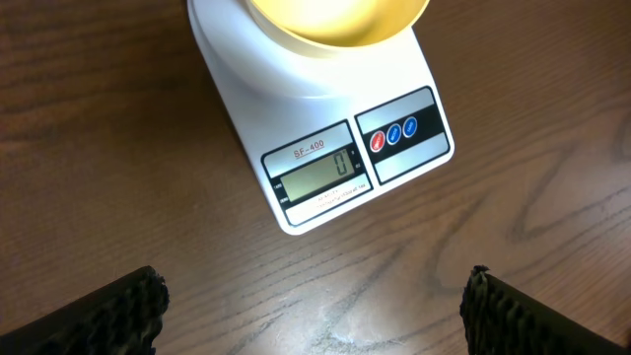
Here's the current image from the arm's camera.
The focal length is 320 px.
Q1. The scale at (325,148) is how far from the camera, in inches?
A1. 8.9

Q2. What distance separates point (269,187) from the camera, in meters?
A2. 0.217

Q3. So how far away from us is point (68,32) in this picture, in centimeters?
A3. 21.1

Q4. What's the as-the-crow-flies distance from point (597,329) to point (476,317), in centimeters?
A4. 31.5

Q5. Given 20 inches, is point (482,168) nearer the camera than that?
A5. yes

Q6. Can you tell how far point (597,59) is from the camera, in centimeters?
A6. 31.3

